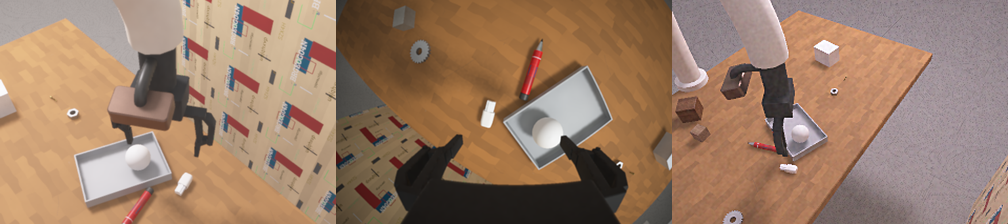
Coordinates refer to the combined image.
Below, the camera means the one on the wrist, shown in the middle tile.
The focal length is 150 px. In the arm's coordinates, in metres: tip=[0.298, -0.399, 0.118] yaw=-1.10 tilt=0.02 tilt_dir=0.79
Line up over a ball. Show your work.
Ball: at (547, 132)
Spot straight below the gripper: (511, 118)
Error right in the picture ≈ 0.044 m
Error up in the picture ≈ -0.006 m
Picture right, in the arm's axes = (cos(yaw), sin(yaw)) = (cos(-1.10), sin(-1.10)) = (0.454, -0.891)
Picture up, in the arm's axes = (-sin(yaw), cos(yaw)) = (0.891, 0.454)
Move = error right × picture right + error up × picture up = 0.044 × (0.454, -0.891) + (-0.006) × (0.891, 0.454) = (0.015, -0.042) m
Target = tip + move = (0.298, -0.399) + (0.015, -0.042) = (0.313, -0.441) m
Distance to move = √(0.015² + (-0.042)²) = 0.045 m
Lined up before moving (within 0.02 m)? 0.045 ≥ 0.02, so no
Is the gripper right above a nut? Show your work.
Nut: at (619, 163)
Spot straight below the gripper: (511, 118)
Error right in the picture ≈ 0.210 m
Error up in the picture ≈ -0.086 m
Picture right, in the arm's axes = (cos(yaw), sin(yaw)) = (cos(-1.10), sin(-1.10)) = (0.454, -0.891)
Picture up, in the arm's axes = (-sin(yaw), cos(yaw)) = (0.891, 0.454)
Move = error right × picture right + error up × picture up = 0.210 × (0.454, -0.891) + (-0.086) × (0.891, 0.454) = (0.019, -0.226) m
Target = tip + move = (0.298, -0.399) + (0.019, -0.226) = (0.317, -0.625) m
Distance to move = √(0.019² + (-0.226)²) = 0.227 m
Lined up (within 0.02 m)? 0.227 ≥ 0.02, so no
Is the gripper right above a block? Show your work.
Block: at (403, 18)
Spot straight below the gripper: (511, 118)
Error right in the picture ≈ -0.167 m
Error up in the picture ≈ 0.160 m
Picture right, in the arm's axes = (cos(yaw), sin(yaw)) = (cos(-1.10), sin(-1.10)) = (0.454, -0.891)
Picture up, in the arm's axes = (-sin(yaw), cos(yaw)) = (0.891, 0.454)
Move = error right × picture right + error up × picture up = -0.167 × (0.454, -0.891) + 0.160 × (0.891, 0.454) = (0.067, 0.221) m
Target = tip + move = (0.298, -0.399) + (0.067, 0.221) = (0.365, -0.178) m
Distance to move = √(0.067² + 0.221²) = 0.231 m
Lined up (within 0.02 m)? 0.231 ≥ 0.02, so no
